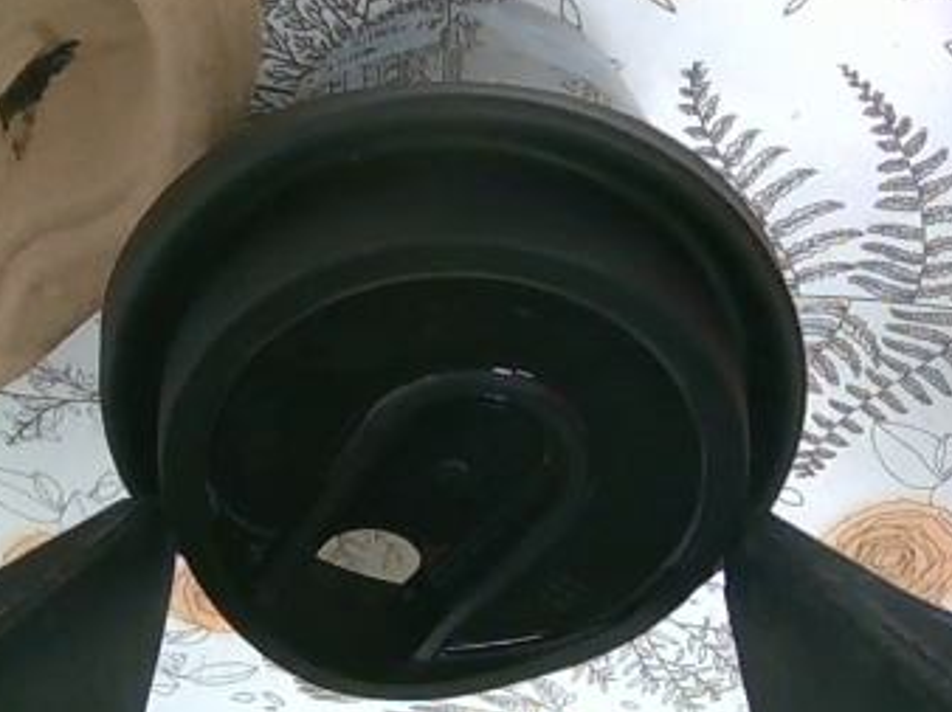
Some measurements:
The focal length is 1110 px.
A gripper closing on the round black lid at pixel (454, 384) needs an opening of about 8.8 cm.
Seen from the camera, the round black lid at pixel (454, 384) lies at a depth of 12.9 cm.
